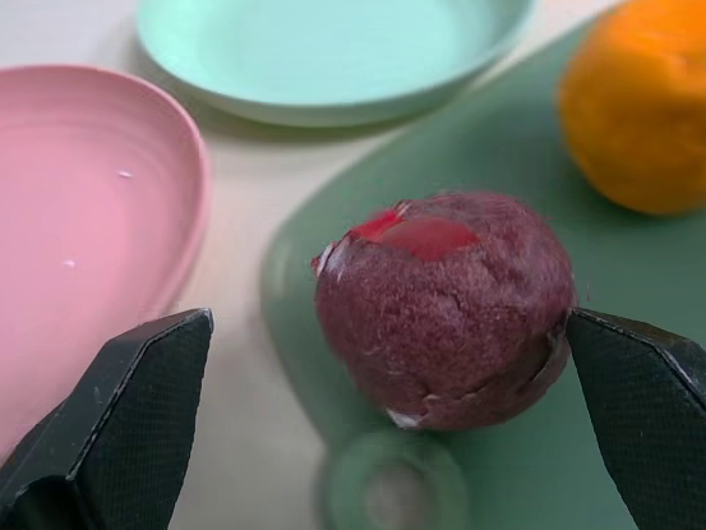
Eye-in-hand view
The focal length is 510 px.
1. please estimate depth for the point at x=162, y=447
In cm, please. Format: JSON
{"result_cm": 7.4}
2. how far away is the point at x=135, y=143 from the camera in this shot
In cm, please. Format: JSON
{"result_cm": 22.0}
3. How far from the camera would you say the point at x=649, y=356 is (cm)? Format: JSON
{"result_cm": 7.5}
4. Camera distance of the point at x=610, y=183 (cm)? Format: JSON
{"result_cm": 16.3}
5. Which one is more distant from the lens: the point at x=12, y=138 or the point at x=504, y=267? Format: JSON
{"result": "point at x=12, y=138"}
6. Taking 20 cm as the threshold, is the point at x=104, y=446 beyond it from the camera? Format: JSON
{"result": false}
